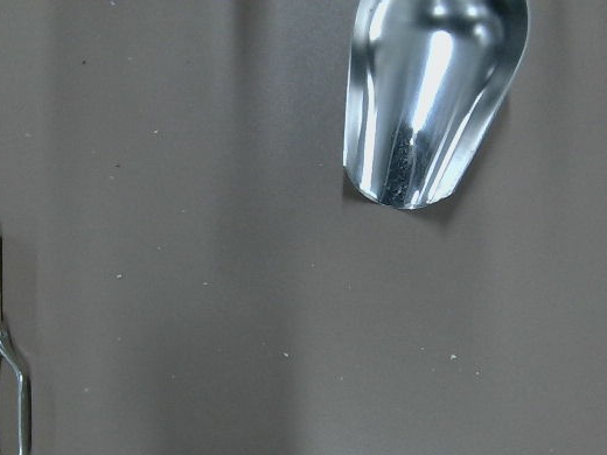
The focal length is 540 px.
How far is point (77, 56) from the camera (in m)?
0.356
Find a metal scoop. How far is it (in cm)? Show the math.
Position in the image: (430, 93)
Endpoints: (345, 97), (499, 107)
Apparent span = √((499 - 345)² + (107 - 97)²) = 154 px
True span ≈ 8.9 cm
Depth = focal length · true span / apparent span = 540 · 8.9 / 154 = 31.2 cm
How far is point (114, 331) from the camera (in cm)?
34.7
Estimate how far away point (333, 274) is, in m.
0.341
